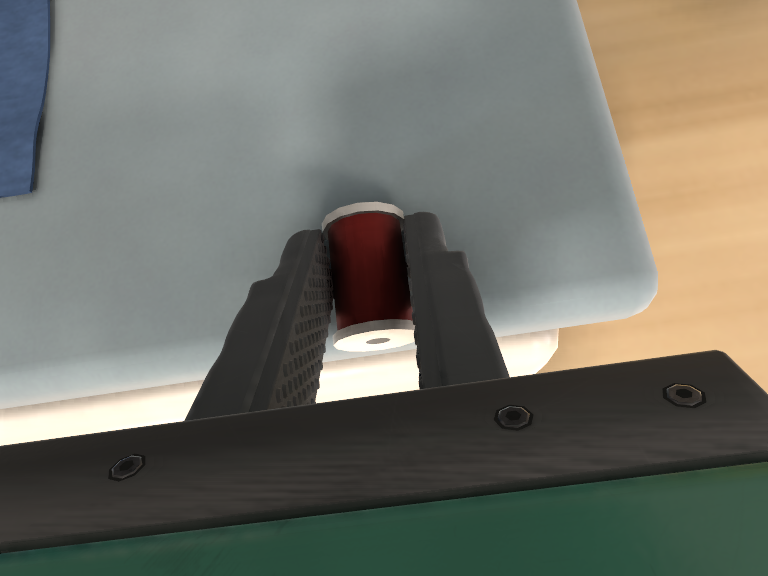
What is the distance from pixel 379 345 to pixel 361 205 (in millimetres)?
46

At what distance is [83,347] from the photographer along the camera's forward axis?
199 millimetres

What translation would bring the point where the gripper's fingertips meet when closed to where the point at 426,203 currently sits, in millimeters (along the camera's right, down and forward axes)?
(21, -20, 16)

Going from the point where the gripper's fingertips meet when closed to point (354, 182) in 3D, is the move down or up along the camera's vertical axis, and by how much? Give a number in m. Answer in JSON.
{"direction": "up", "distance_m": 0.029}

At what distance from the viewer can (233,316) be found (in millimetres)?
196

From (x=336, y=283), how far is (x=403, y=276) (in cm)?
2.1

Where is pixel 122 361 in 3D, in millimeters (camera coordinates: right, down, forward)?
(-94, 27, 197)

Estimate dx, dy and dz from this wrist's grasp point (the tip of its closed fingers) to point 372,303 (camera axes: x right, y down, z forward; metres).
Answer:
(0.002, 0.016, -0.021)

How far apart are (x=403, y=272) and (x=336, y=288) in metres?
0.022

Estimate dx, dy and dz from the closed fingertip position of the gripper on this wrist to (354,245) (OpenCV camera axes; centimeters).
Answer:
(-0.4, -0.2, -1.4)

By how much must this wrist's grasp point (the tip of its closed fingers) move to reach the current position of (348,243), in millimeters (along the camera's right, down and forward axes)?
(-6, -3, -13)

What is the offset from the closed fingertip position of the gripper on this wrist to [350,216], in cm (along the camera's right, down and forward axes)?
(-0.5, -1.1, -1.1)

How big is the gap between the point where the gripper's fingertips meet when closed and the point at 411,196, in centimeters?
3.3

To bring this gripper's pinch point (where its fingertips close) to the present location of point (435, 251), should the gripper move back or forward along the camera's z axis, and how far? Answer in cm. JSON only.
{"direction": "back", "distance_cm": 4.0}

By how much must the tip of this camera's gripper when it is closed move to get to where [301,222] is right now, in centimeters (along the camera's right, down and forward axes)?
(-2.6, -1.3, 1.9)

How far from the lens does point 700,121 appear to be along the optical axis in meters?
0.308

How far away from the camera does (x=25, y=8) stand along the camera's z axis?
25.0 cm

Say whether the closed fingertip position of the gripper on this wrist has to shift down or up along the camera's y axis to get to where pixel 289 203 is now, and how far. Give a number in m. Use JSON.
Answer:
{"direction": "up", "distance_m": 0.021}

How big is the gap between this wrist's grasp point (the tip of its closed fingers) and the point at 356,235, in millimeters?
15

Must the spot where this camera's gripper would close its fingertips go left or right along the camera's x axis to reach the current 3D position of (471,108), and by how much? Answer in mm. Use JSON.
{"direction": "right", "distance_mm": 39}
